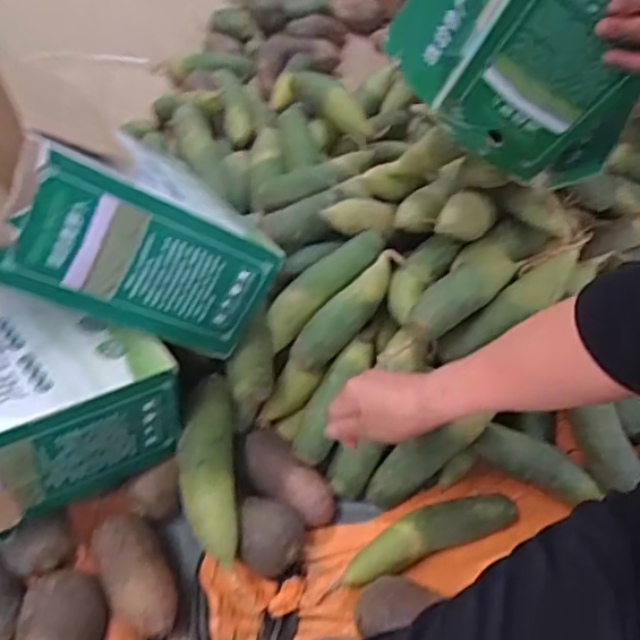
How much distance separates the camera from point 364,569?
682 millimetres

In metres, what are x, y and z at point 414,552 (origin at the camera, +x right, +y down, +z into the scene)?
(0.105, 0.261, 0.692)

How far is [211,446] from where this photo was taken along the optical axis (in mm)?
719

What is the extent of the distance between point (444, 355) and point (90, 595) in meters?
0.473

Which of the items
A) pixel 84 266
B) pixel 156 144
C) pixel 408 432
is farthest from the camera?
pixel 156 144

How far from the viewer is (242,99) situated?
1232mm

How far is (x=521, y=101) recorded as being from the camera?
2.161 feet

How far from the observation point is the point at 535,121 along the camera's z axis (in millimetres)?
673

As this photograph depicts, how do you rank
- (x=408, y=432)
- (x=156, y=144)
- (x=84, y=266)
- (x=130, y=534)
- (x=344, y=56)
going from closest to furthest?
(x=408, y=432), (x=84, y=266), (x=130, y=534), (x=156, y=144), (x=344, y=56)

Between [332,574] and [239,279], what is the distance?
1.143 feet

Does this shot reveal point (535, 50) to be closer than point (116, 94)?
Yes

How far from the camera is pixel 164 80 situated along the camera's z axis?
4.888 ft

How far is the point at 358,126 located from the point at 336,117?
0.163ft

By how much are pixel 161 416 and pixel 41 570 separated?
215 mm

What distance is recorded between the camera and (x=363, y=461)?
2.454 ft

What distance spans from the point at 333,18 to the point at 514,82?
3.121ft

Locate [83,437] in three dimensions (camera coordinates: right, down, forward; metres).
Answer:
(-0.229, 0.116, 0.629)

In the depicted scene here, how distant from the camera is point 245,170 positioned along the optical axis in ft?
3.464

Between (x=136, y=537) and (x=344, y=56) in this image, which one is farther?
(x=344, y=56)

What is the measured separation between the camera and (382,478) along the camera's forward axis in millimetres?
744

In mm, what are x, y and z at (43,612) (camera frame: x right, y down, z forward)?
(-268, 285, 614)

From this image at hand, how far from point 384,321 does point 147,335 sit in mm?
294

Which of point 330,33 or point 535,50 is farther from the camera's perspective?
point 330,33
